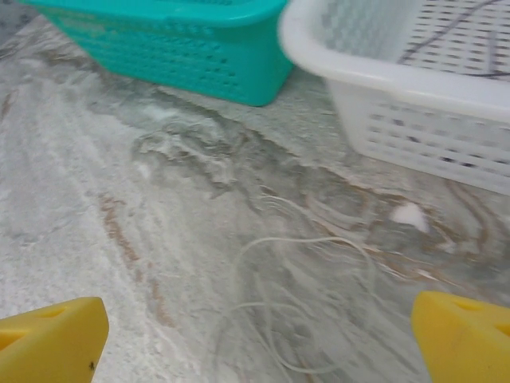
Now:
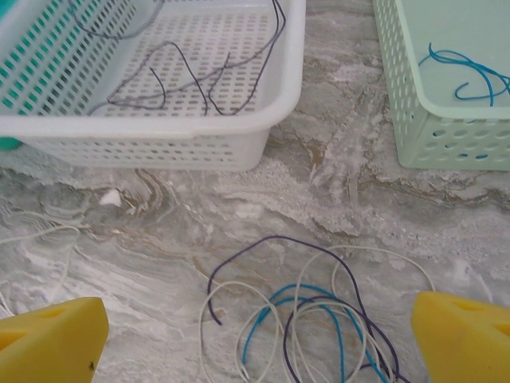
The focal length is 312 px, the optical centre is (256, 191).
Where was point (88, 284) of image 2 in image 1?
[387, 348]
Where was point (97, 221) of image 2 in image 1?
[391, 246]
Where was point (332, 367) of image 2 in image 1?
out of view
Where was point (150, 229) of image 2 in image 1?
[487, 290]
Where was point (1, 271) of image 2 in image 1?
[253, 275]
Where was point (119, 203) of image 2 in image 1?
[424, 228]
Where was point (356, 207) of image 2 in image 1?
out of view
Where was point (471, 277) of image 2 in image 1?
out of view
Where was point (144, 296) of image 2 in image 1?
out of view
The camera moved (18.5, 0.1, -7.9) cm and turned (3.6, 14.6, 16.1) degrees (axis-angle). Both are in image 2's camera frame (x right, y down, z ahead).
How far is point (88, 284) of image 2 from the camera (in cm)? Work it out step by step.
Same point in image 1: (387, 348)
Lens distortion: small
Without the rotation = (387, 348) rotated by (-3.6, -14.6, -16.1) degrees = (342, 328)
Parallax in x = 342 - 88 = 254 px
Pixels from centre = 342 - 256 = 86 px
Depth = (focal length · move right - pixels from centre · move ahead) / parallax = (312 · 18.5 - 86 · (-7.9)) / 254 = (5772 - (-679.4)) / 254 = 6451.4 / 254 = 25.4 cm
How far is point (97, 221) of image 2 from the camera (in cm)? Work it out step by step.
Same point in image 1: (391, 246)
Lens distortion: small
Without the rotation = (391, 246) rotated by (-3.6, -14.6, -16.1) degrees = (318, 235)
Parallax in x = 318 - 97 = 221 px
Pixels from centre = 318 - 256 = 62 px
Depth = (focal length · move right - pixels from centre · move ahead) / parallax = (312 · 18.5 - 62 · (-7.9)) / 221 = (5772 - (-489.8)) / 221 = 6261.8 / 221 = 28.3 cm
